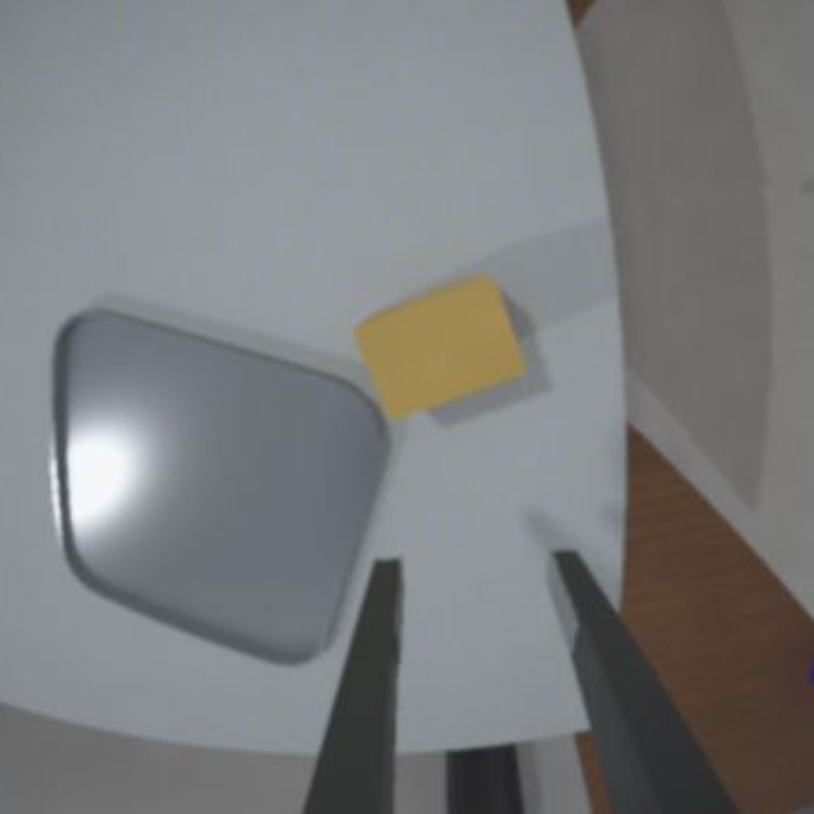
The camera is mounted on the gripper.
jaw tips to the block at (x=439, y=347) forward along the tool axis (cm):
8.3
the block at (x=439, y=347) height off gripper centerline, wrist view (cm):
up: 3.4
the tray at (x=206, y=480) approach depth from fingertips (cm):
13.3
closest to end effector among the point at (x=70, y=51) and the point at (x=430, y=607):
point at (x=430, y=607)
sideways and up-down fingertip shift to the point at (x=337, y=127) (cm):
left: 5.1; up: 12.9
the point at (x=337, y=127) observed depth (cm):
18.7
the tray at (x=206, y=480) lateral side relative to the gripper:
left
